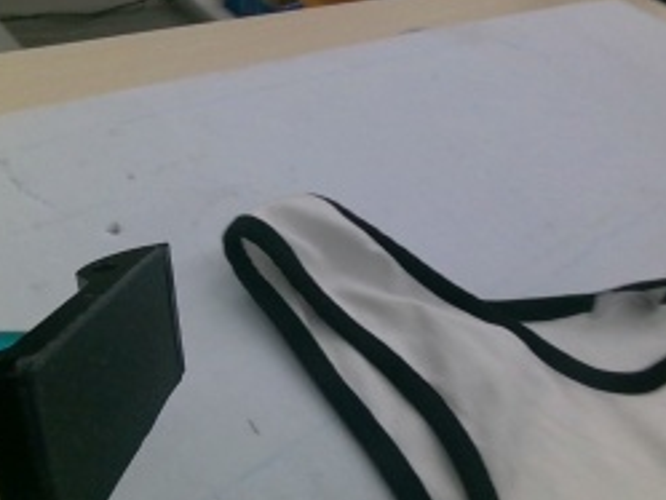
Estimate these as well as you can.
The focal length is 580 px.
The z-distance from the camera to the surface at (89,121) is 28.3 centimetres.
The surface at (175,76) sits 32.4 centimetres from the camera.
In camera coordinates, the surface at (330,260) has a depth of 22.7 centimetres.
From where the picture was taken, the surface at (303,236) is about 22.0 centimetres away.
The camera's distance to the surface at (498,33) comes out to 43.3 centimetres.
The estimated depth of the surface at (279,161) from the camera is 28.1 centimetres.
The camera's distance to the surface at (546,191) comes out to 29.6 centimetres.
